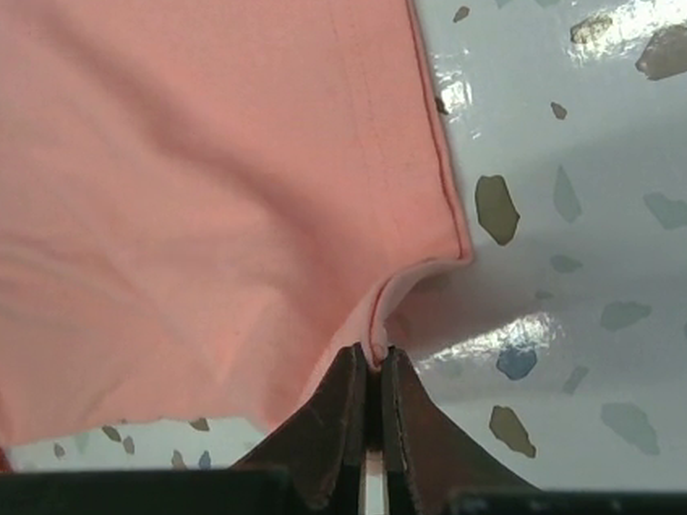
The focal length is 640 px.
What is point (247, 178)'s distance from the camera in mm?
208

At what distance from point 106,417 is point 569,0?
0.855ft

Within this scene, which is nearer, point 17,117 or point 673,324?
point 673,324

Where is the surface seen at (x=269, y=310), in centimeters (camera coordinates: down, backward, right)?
(1.8, -21.4, -2.4)

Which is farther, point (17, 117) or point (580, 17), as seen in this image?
point (17, 117)

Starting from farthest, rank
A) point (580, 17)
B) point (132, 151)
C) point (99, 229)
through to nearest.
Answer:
point (99, 229)
point (132, 151)
point (580, 17)

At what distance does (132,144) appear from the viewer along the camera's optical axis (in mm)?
227

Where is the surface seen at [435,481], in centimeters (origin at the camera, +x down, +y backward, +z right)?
(2.6, -7.2, 1.1)

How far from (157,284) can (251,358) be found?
0.05 m

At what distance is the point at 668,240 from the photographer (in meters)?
0.16

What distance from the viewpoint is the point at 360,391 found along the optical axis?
0.11 m

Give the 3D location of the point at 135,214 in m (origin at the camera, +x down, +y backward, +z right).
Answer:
(-0.015, -0.237, -0.076)

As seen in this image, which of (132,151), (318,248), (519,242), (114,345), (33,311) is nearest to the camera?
(519,242)

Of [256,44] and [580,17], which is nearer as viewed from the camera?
[580,17]

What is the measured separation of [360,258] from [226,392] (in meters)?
0.09

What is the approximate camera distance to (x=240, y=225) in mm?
212

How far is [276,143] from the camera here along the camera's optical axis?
20.3 centimetres

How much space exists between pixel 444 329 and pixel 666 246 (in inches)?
2.78

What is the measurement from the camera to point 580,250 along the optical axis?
17.3 cm

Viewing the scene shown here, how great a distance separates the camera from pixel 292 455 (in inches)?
3.29

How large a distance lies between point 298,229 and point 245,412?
8.3cm

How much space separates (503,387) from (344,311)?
0.06 meters

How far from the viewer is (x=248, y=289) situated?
217 millimetres
